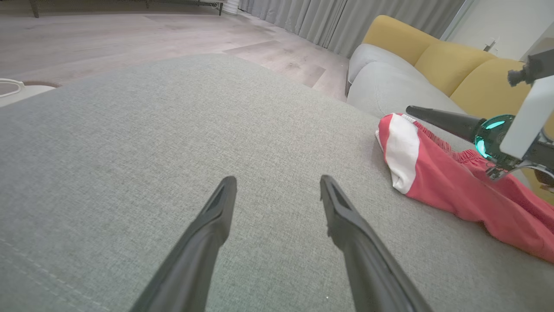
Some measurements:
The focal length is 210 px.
Prompt: For this image, determine the depth of the surface at (200, 18). Report lengths in m.
Response: 2.13 m

Prompt: What's the depth of the surface at (248, 16) in this frame? Report lengths in m.
Response: 3.13 m

Prompt: Where along the depth axis is the surface at (294, 301), counting from the camera? Report lengths in m.
Response: 0.14 m

Prompt: From the camera, how far is the surface at (356, 15)? Report lengths in m.
Response: 2.97 m

Prompt: Looking at this photo, what's the depth of the surface at (253, 149)? Report lengths in m.
Response: 0.22 m

Prompt: Am I right that the surface at (276, 30) is closer to the camera than the surface at (503, 300), or not?
Response: No

